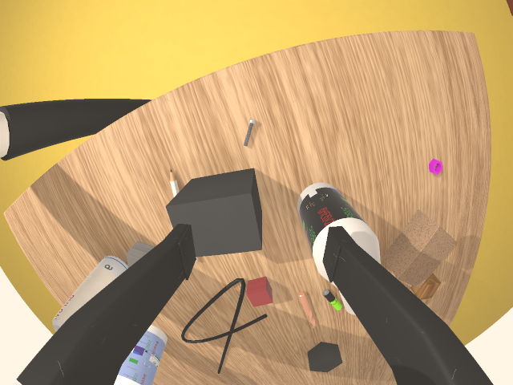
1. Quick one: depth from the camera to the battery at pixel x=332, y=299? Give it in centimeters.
26.1 centimeters.
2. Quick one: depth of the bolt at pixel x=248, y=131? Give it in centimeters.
19.6 centimeters.
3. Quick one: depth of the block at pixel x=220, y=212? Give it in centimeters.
15.5 centimeters.
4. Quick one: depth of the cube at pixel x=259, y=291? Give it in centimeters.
23.8 centimeters.
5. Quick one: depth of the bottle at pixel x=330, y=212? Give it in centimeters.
15.6 centimeters.
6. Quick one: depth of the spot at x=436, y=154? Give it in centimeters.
20.0 centimeters.
